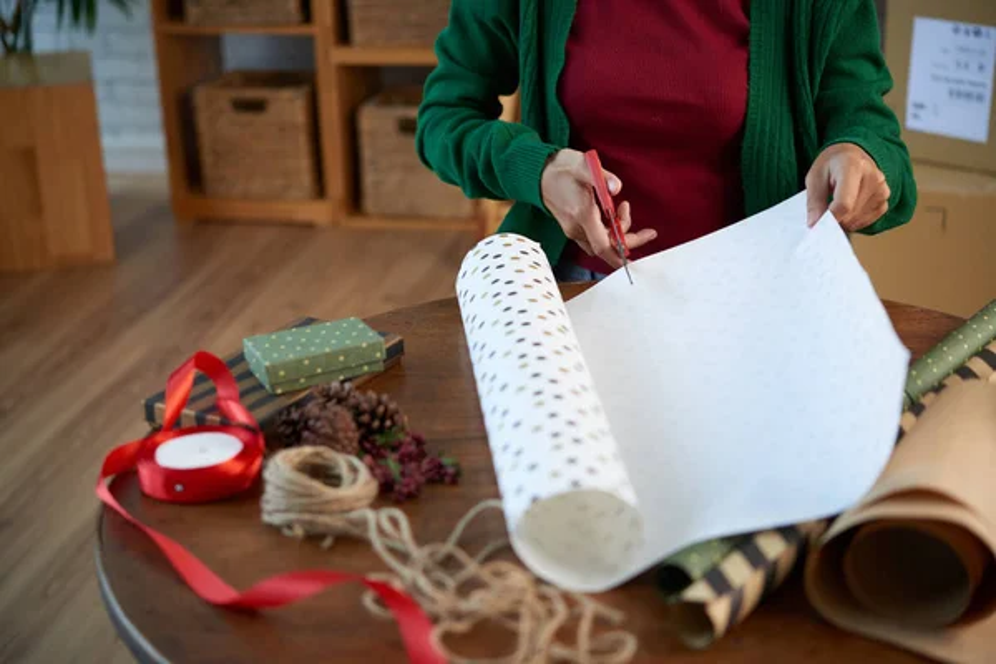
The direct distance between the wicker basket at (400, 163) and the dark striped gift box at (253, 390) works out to 2.92 metres.
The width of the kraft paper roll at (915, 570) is 0.12 metres.
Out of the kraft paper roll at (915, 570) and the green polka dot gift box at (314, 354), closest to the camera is the kraft paper roll.
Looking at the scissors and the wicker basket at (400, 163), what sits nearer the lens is the scissors.
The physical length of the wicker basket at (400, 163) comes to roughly 0.33 metres.
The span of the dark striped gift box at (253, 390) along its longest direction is 0.27 metres.
